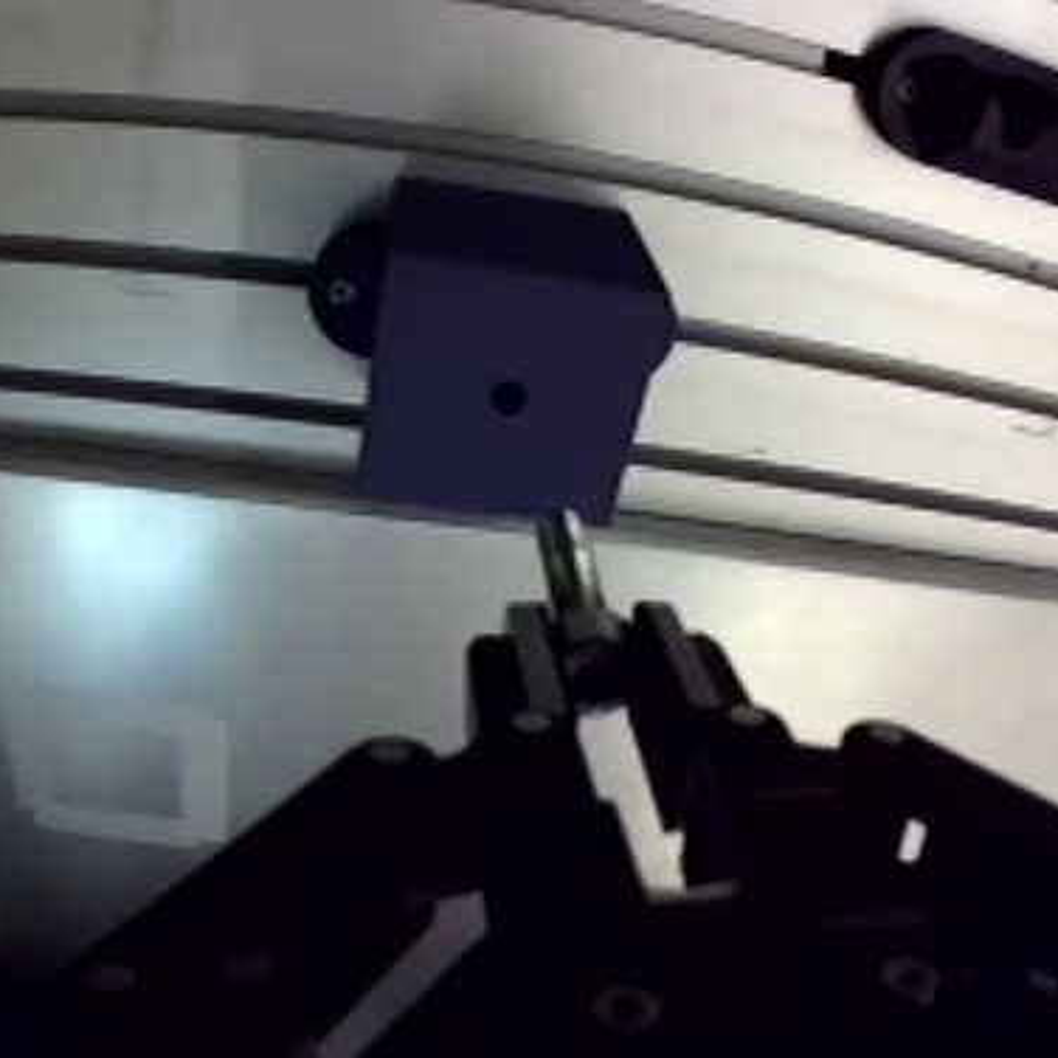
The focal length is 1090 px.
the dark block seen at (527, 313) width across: 74 millimetres
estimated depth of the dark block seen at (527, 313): 272 millimetres
